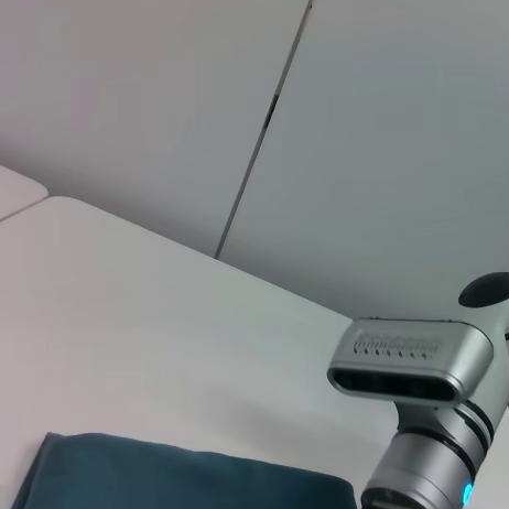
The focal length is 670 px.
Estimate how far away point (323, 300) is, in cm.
87.2
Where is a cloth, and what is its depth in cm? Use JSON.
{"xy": [84, 475], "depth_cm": 45.3}
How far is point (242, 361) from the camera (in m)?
0.657
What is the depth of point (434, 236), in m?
0.830
